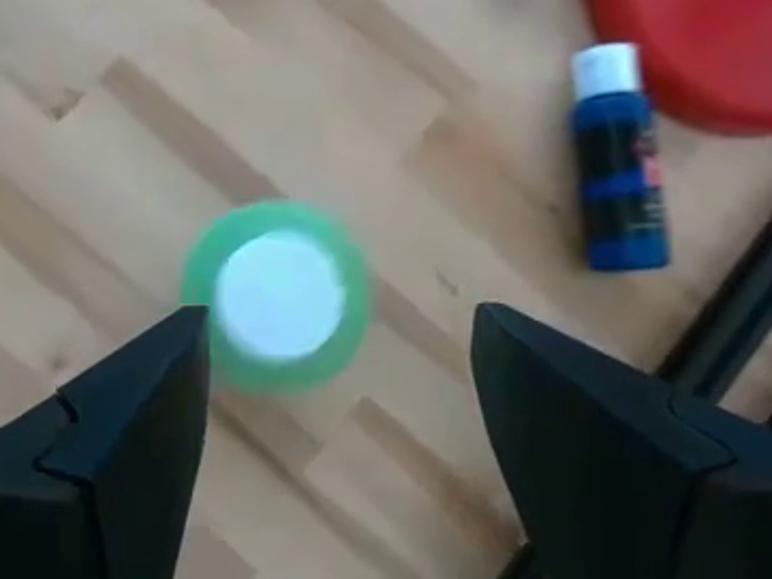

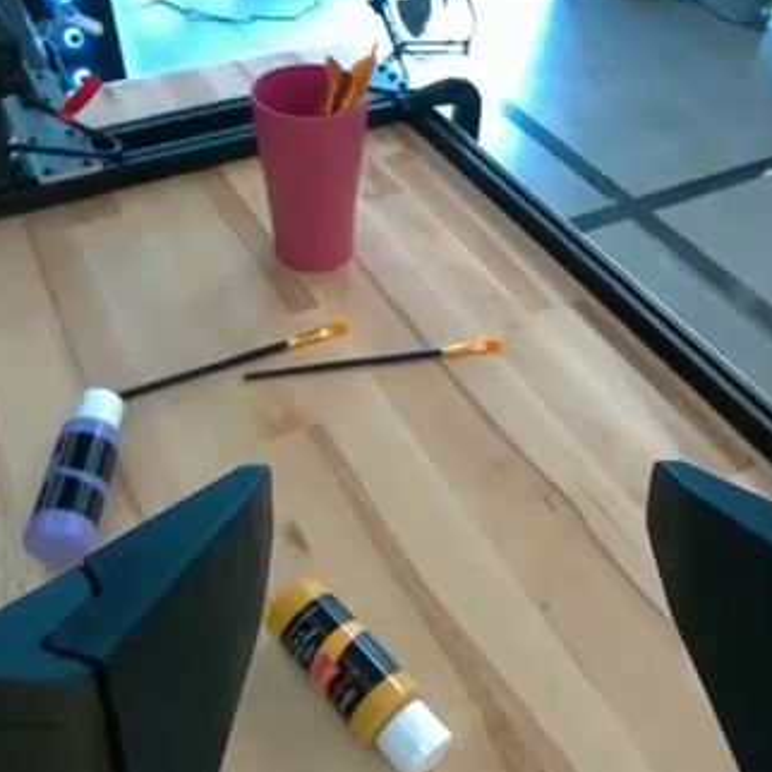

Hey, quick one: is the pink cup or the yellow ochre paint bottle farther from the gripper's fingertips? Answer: the pink cup
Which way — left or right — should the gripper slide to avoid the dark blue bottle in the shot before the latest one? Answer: left
